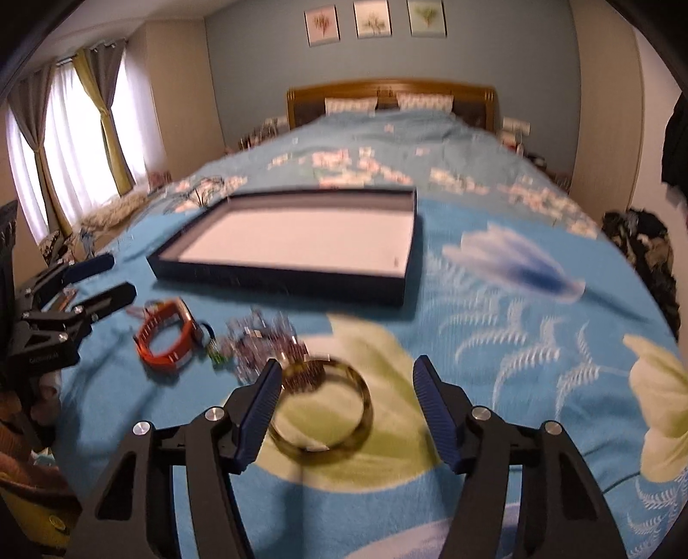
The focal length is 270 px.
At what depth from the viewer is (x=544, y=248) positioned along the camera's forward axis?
0.787 ft

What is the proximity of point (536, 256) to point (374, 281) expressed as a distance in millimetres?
194

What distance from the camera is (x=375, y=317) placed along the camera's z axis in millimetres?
190

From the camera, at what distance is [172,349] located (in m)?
0.163

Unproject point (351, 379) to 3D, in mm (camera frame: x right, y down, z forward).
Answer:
(4, 49, 154)

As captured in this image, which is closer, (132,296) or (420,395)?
(420,395)

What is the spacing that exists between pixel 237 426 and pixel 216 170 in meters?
1.362

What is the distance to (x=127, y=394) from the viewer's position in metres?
0.148

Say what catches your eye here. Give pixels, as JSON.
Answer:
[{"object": "bracelet", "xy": [262, 339]}, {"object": "olive bangle", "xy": [323, 447]}]

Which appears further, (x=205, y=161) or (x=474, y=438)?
(x=205, y=161)

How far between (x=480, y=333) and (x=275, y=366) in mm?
139

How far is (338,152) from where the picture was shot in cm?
82.4

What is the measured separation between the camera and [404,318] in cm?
18.7

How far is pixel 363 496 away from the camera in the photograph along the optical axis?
3.99 inches

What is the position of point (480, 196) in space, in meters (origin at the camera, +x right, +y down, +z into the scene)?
(0.340, -0.256, 0.571)

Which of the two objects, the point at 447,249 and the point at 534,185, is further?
the point at 534,185

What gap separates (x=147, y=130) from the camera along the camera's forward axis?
5.246ft

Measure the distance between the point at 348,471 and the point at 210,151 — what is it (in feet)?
10.255
